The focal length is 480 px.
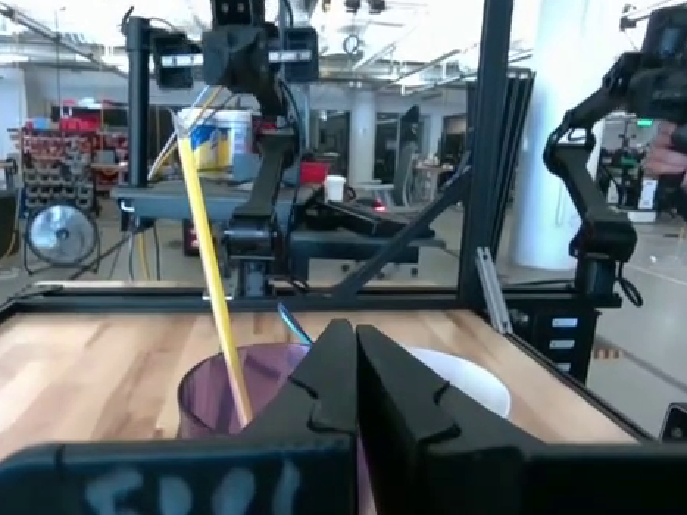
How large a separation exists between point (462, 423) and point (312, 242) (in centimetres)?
70.2

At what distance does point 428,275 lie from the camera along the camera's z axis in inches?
27.54

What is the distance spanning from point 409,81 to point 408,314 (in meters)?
3.527

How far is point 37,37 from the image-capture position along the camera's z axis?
3536 mm

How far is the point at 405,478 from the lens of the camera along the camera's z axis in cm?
6.8

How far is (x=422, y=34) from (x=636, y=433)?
3827 mm

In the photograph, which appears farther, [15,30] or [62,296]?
[15,30]

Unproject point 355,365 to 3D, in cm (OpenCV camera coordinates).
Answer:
(0.2, 1.9, 8.2)

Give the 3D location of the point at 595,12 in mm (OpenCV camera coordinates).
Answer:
(1697, -1657, 3306)

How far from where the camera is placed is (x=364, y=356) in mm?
88

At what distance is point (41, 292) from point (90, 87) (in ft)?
12.445

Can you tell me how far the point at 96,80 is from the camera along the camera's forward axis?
11.962 feet

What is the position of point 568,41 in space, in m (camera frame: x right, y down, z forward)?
(1.555, -1.493, 3.379)

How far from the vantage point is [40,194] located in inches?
125.25

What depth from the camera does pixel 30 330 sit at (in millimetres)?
472

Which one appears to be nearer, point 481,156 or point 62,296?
point 62,296

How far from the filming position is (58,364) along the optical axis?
0.418m

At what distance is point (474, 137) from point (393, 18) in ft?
11.027

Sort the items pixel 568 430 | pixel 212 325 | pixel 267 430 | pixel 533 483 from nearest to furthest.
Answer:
pixel 533 483
pixel 267 430
pixel 568 430
pixel 212 325

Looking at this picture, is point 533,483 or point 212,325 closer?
point 533,483

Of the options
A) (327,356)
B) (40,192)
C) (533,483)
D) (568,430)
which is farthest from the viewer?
(40,192)

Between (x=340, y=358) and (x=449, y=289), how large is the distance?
592 mm

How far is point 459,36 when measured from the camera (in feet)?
12.098
